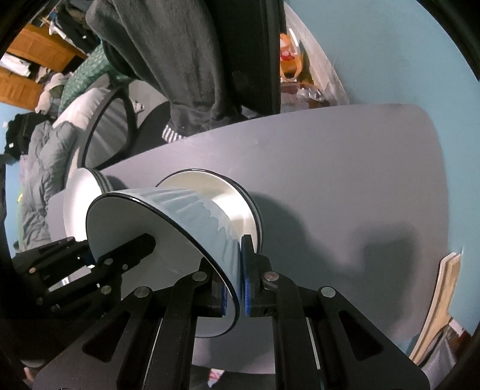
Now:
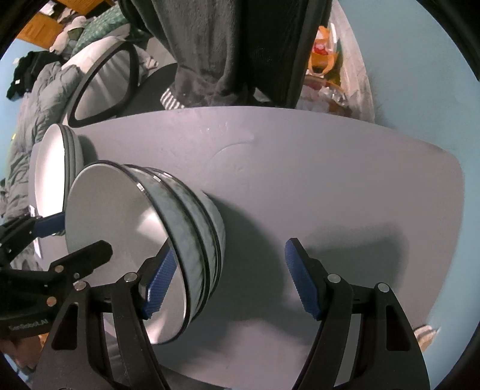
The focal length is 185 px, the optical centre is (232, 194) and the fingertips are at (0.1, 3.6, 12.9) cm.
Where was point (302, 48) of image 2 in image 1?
[273, 61]
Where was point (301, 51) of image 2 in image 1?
[273, 63]
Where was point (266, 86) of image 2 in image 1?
[252, 103]
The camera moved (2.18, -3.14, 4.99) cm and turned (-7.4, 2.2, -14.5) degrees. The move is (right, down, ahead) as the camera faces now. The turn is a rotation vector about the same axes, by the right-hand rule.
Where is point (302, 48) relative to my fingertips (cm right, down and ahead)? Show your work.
Same point in image 1: (273, 61)
Lens distortion: too large to triangulate
Depth by eye ≈ 12.9 cm
Right of the camera ≈ 6.8 cm
Down from the camera ≈ -14.2 cm
From the fingertips = (right, down, depth) - fingertips = (6.8, -14.2, 12.9) - (0.1, 3.6, 12.9) = (6.7, -17.8, 0.0) cm
Between the fingers? no
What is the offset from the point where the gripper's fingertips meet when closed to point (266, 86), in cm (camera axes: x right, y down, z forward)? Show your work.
Same point in image 1: (252, 103)
Lens distortion: too large to triangulate
Depth by eye ≈ 26.2 cm
Right of the camera ≈ 5.6 cm
Down from the camera ≈ -17.6 cm
From the fingertips = (right, down, depth) - fingertips = (5.6, -17.6, 26.2) - (0.1, 3.6, 12.9) = (5.5, -21.2, 13.3) cm
Between the fingers? no
